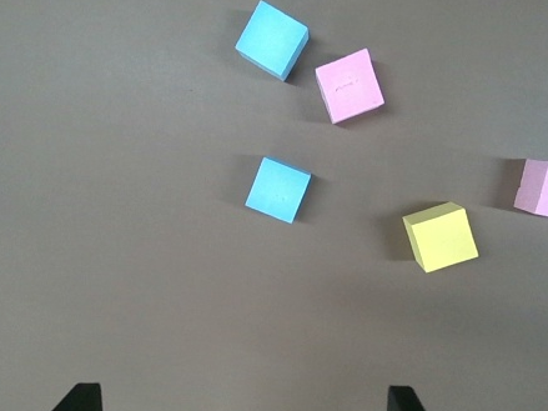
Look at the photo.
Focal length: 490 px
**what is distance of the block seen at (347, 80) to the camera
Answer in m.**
0.538

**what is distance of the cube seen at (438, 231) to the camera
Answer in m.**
0.555

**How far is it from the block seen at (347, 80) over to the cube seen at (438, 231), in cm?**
20.0

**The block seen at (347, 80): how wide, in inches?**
2.4

